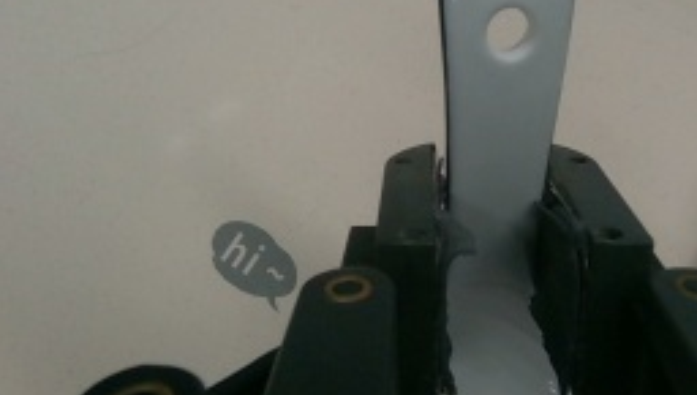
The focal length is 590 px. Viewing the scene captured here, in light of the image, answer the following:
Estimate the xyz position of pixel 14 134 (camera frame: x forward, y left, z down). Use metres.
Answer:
(0.227, 0.117, -0.023)

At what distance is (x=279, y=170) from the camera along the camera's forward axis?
201 mm

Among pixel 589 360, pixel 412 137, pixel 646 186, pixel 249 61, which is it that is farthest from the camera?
pixel 249 61

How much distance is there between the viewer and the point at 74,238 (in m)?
0.206

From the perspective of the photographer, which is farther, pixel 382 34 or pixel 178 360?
pixel 382 34

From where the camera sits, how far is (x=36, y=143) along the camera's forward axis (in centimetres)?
22.4

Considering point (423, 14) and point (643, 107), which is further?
point (423, 14)

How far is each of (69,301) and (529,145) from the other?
16.7 centimetres

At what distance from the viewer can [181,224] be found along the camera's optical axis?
201mm

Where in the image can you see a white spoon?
(505, 39)

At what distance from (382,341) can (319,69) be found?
163mm

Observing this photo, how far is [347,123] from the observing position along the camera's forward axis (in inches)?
7.98

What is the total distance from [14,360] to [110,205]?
52 millimetres

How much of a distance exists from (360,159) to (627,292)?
0.430 feet

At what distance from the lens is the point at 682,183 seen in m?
0.172

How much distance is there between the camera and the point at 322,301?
7.0cm

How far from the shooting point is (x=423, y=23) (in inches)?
8.33

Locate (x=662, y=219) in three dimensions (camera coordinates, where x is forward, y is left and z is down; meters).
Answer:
(0.169, -0.095, 0.007)
